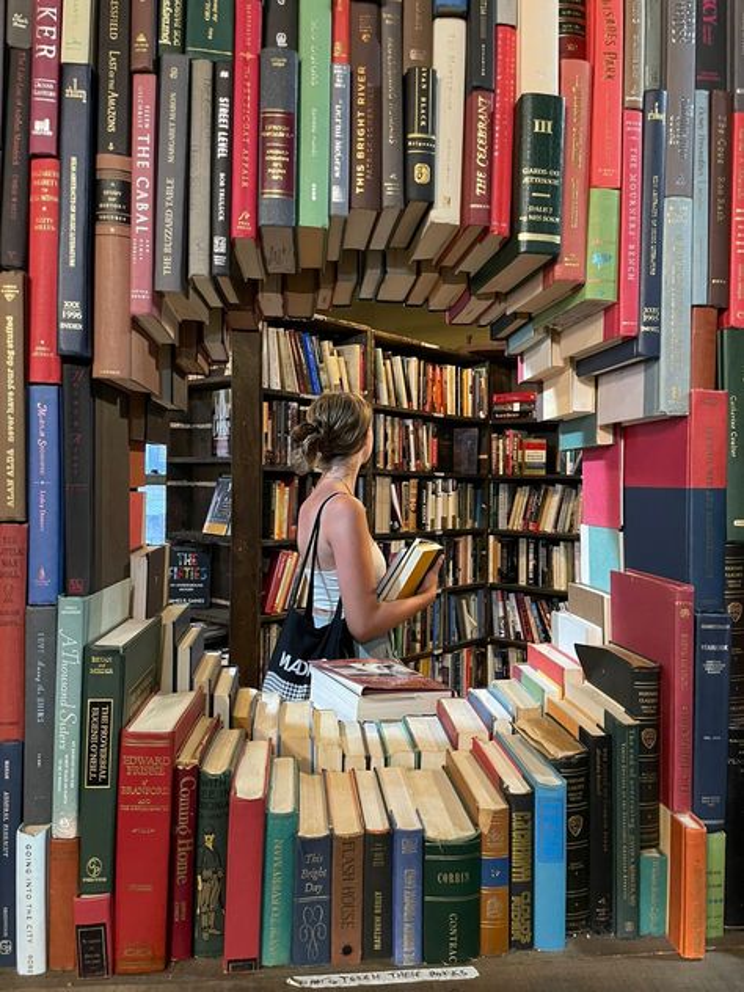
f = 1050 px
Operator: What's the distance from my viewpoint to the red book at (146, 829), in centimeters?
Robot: I'd say 90.5 cm.
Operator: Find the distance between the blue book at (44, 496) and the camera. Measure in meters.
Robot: The blue book at (44, 496) sits about 0.935 m away.
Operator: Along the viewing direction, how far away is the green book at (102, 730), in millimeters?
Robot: The camera is 917 mm from the green book at (102, 730).
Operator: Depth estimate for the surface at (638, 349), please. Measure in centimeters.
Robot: The surface at (638, 349) sits about 99.2 cm away.
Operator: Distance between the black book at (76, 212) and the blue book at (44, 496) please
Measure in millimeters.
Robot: My estimate is 257 mm.
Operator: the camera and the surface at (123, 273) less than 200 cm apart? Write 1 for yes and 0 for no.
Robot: 1
